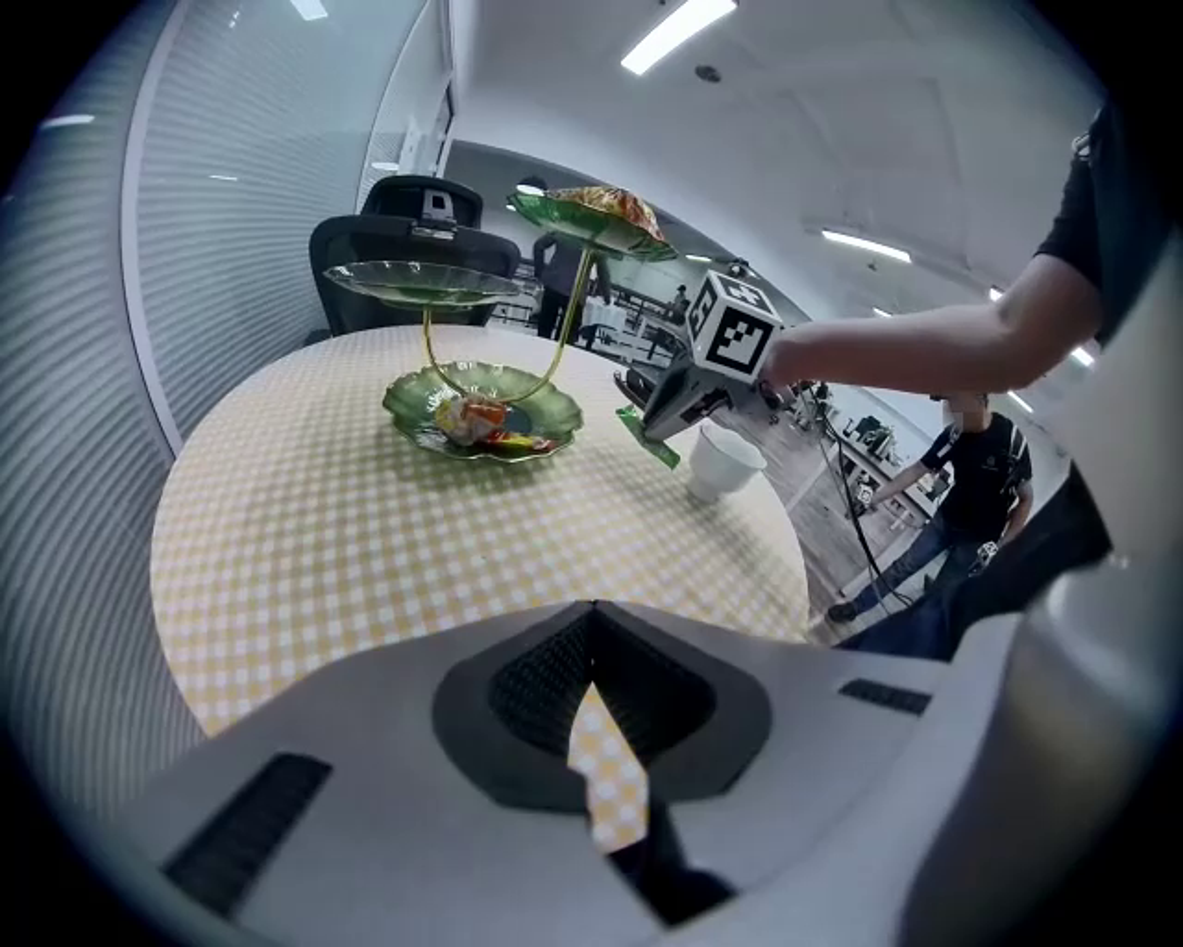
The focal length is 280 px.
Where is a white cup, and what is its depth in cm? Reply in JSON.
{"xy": [721, 461], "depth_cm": 34.7}
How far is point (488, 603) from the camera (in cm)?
19.7
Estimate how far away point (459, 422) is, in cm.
27.9
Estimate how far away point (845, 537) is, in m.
2.141
